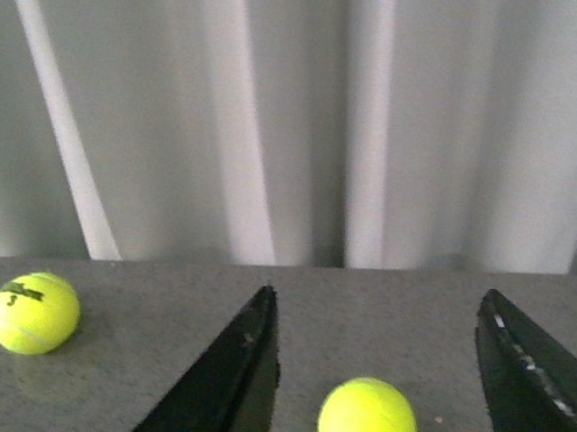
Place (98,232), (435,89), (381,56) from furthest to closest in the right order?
(98,232)
(435,89)
(381,56)

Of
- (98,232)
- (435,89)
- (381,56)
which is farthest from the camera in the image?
(98,232)

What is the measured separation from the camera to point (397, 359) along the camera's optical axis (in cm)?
48.0

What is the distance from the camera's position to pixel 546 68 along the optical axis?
445 millimetres

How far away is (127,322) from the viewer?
1.758ft

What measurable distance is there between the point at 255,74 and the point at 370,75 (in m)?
0.096

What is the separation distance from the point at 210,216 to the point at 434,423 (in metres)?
0.312

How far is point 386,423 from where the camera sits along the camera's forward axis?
0.362 meters

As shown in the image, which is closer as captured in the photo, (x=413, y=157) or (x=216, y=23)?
(x=216, y=23)

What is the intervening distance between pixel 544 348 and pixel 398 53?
38.0 centimetres

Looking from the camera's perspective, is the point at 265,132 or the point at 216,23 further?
the point at 265,132

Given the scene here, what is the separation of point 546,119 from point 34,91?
481 millimetres

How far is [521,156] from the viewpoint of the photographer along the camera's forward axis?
501mm

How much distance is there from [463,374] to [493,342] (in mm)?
405

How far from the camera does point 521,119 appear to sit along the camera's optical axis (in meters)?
0.482

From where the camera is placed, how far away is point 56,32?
45.0 cm

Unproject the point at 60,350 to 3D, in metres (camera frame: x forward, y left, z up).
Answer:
(0.511, 0.205, -0.121)

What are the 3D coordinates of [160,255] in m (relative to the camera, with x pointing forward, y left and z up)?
(0.631, 0.145, -0.044)

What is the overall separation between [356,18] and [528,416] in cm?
40.6

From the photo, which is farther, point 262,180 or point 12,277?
point 12,277

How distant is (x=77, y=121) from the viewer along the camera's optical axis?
50.0 cm

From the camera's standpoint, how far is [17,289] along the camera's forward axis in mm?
480

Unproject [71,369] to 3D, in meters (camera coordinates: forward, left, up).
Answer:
(0.490, 0.187, -0.133)
